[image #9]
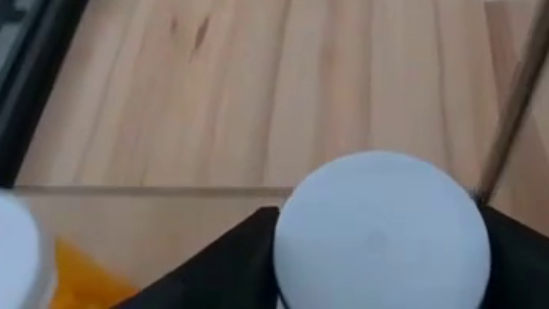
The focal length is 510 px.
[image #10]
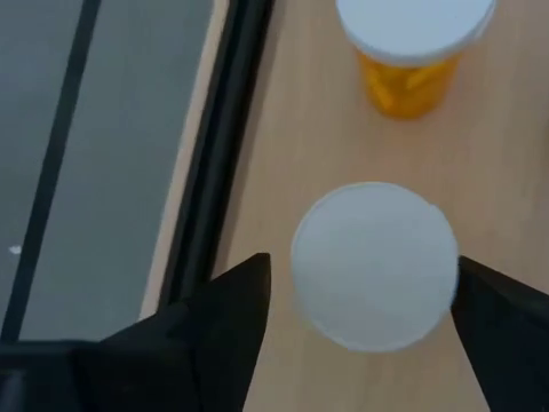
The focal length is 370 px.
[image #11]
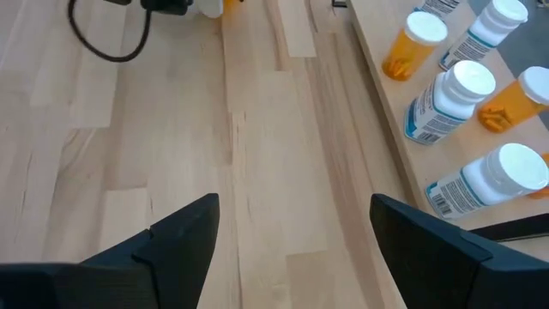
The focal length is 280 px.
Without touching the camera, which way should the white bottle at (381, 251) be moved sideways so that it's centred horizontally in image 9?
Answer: left
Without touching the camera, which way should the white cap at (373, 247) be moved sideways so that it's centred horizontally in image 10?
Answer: left
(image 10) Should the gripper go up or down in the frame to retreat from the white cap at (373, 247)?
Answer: down
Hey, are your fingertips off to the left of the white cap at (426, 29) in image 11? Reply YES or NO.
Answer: YES
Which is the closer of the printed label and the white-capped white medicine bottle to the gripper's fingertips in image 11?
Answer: the white-capped white medicine bottle
